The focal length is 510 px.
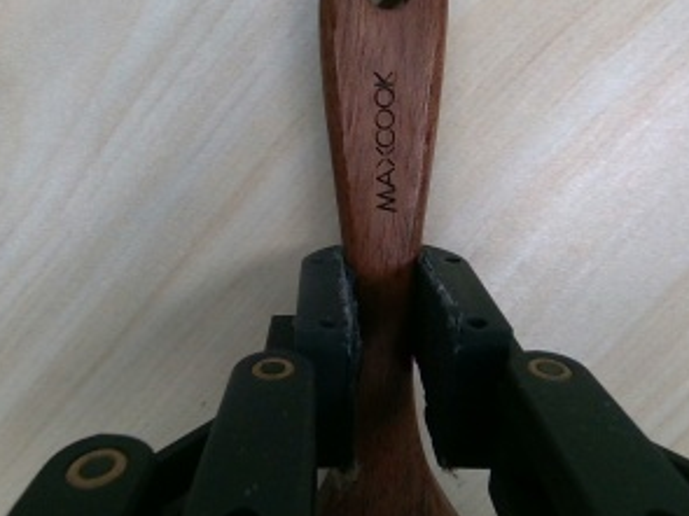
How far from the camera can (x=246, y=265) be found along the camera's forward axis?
4.29 inches

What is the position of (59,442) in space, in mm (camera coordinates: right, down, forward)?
(-64, 42, 113)

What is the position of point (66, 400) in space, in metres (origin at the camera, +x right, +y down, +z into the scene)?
(-0.062, 0.032, 0.111)

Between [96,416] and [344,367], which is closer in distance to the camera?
[344,367]

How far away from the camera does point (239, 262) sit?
10.9 cm

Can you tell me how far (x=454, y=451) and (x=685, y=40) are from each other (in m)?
0.10

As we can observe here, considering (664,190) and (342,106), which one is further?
(664,190)

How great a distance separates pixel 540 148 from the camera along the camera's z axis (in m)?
0.11

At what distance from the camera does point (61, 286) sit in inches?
4.24

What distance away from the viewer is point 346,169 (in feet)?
0.27

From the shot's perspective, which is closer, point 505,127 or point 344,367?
point 344,367

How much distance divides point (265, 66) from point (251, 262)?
1.61 inches

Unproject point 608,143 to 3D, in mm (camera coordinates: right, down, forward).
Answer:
(56, -25, 109)

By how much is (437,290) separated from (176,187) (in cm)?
6.0

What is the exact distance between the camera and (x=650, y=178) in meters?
0.11

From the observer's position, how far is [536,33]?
10.5cm

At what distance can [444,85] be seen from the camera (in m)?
0.11

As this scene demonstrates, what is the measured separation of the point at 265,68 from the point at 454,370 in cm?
7.1

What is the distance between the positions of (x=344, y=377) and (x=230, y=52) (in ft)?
0.23

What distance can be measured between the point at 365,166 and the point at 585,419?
0.05 metres

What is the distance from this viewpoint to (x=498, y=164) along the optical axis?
109mm
